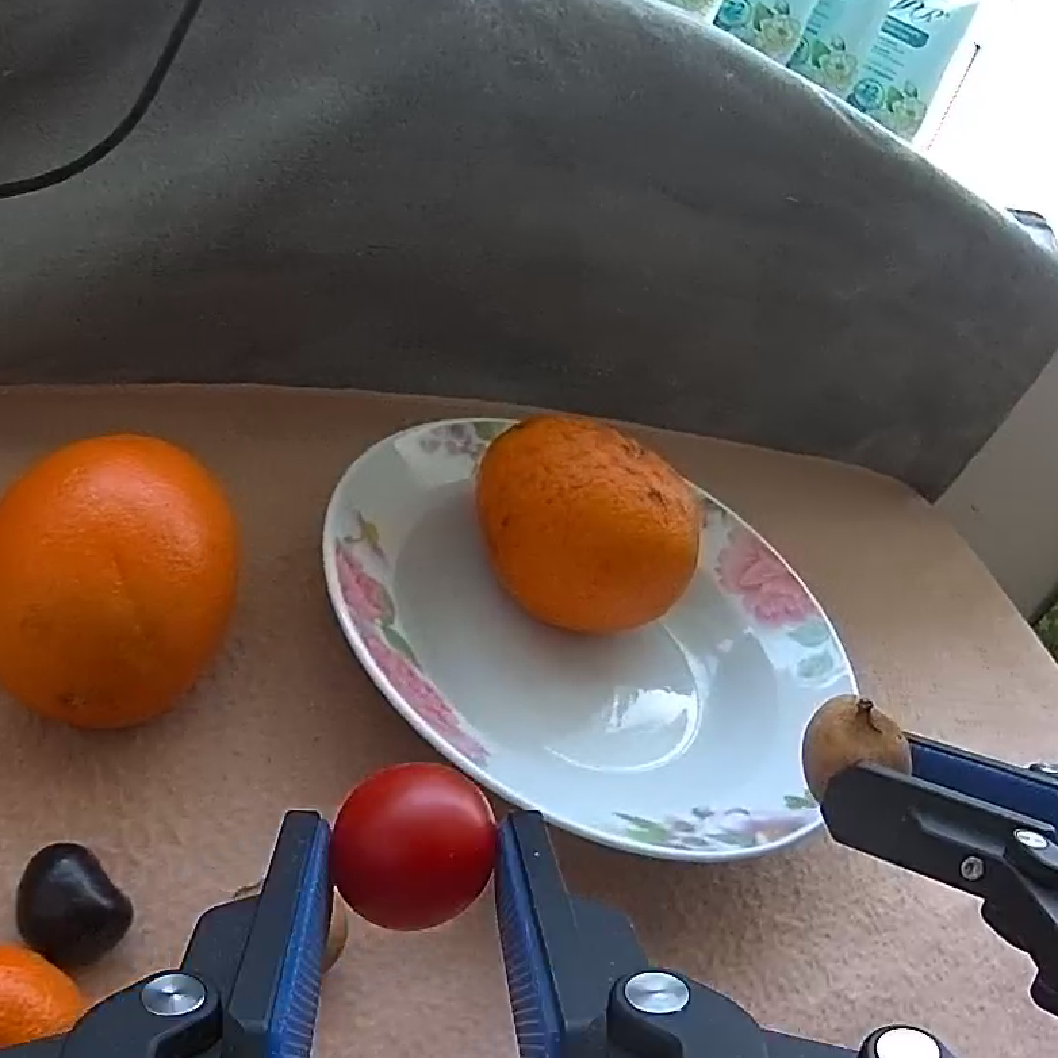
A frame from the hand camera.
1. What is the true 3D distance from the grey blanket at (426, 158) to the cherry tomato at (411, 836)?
My estimate is 21.0 centimeters.
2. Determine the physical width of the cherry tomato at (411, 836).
It's about 2.3 centimeters across.
